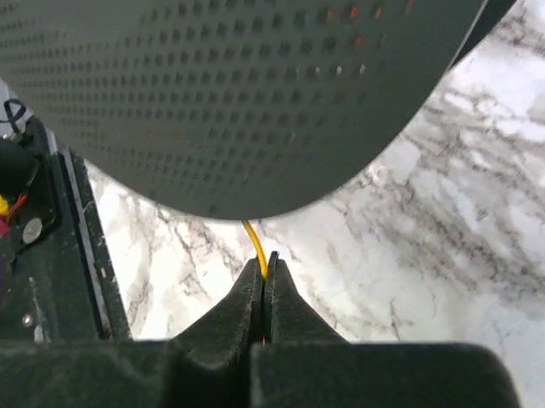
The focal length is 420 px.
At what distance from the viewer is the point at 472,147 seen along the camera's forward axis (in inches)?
10.90

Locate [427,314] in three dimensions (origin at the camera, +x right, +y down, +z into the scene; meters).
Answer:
(0.094, 0.067, 0.251)

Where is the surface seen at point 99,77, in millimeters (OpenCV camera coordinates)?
(-48, -35, 118)

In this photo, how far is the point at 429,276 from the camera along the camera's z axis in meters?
0.26

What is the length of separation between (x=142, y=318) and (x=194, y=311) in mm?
54

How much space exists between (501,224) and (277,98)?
0.22 metres

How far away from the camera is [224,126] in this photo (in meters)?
0.10

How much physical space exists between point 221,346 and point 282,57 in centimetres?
5.6

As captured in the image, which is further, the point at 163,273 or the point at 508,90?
the point at 163,273

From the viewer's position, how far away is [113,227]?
0.42m

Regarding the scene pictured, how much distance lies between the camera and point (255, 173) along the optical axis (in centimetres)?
10.5

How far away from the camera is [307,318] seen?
0.301 ft

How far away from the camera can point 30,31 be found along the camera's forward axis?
125mm

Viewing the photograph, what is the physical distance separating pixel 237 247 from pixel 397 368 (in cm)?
31.0

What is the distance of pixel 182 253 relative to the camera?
364mm

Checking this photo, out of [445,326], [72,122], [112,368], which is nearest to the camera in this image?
[112,368]

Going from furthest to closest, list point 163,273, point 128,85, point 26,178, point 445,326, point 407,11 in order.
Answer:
point 26,178 > point 163,273 > point 445,326 > point 128,85 > point 407,11

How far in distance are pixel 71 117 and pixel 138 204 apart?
0.938ft

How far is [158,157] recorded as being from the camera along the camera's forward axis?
124mm

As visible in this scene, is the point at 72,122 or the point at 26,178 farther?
the point at 26,178

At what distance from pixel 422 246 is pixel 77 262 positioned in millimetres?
338

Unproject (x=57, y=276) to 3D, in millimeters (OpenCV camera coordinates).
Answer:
(-221, 75, 436)

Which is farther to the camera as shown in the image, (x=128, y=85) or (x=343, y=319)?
(x=343, y=319)
